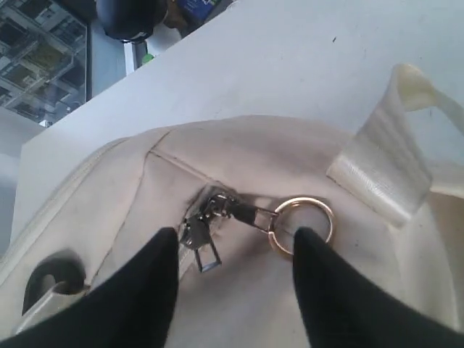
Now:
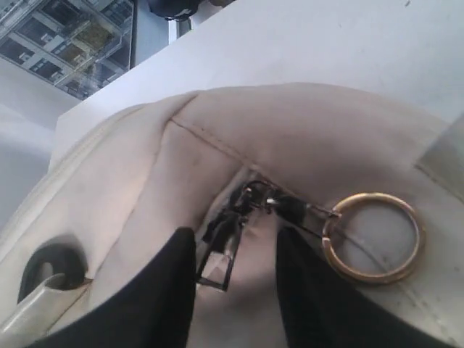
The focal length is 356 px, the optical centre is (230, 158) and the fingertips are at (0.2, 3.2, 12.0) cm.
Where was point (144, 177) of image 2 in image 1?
[131, 197]
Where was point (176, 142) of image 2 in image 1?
[156, 168]
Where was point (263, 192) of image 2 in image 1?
[223, 202]
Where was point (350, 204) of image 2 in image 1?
[286, 207]
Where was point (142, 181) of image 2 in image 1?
[130, 200]
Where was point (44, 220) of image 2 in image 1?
[44, 240]
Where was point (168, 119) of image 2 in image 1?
[148, 152]
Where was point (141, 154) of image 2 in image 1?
[127, 180]
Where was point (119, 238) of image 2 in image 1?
[112, 248]
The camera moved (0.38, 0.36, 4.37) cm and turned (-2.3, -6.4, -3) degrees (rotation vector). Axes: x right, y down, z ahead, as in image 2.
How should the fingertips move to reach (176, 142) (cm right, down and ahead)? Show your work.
In image 1: (156, 168)
Lens distortion: small
Corrected for the turn = (156, 168) rotated by (2.3, 6.4, 3) degrees = (197, 151)
Parallax in x = 197 − 176 = 21 px
Pixels from centre = 197 − 230 = -33 px
Depth = (focal length × move right − pixels from centre × move ahead) ÷ parallax = (356 × 0.38 − (-33) × 4.37) ÷ 21 = (135.28 − (-144.21)) ÷ 21 = 279.49 ÷ 21 = 13.3 cm
Right of the camera = (x − centre x) × depth ÷ focal length = (176 − 230) × 13.3 ÷ 356 = -2.0 cm
Down from the camera = (y − centre y) × depth ÷ focal length = (142 − 158) × 13.3 ÷ 356 = -0.6 cm
From the fingertips = (right, down, depth) − fingertips = (-2.0, -0.6, 13.3) − (0.2, 3.2, 12.0) = (-2.2, -3.8, 1.3) cm
Would the fingertips close on that exact spot? no
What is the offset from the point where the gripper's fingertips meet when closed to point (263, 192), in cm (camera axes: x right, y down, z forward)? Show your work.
In image 1: (223, 202)
Lens distortion: small
Corrected for the turn = (223, 202) rotated by (2.3, 6.4, 3) degrees = (261, 188)
Parallax in y = 188 − 192 = -4 px, too small to triangulate
Estimated depth ≈ 12.0 cm
Right of the camera = (x − centre x) × depth ÷ focal length = (263 − 230) × 12.0 ÷ 356 = 1.1 cm
Down from the camera = (y − centre y) × depth ÷ focal length = (192 − 158) × 12.0 ÷ 356 = 1.1 cm
From the fingertips = (right, down, depth) − fingertips = (1.1, 1.1, 12.0) − (0.2, 3.2, 12.0) = (0.9, -2.1, 0.0) cm
Would the fingertips close on that exact spot? no
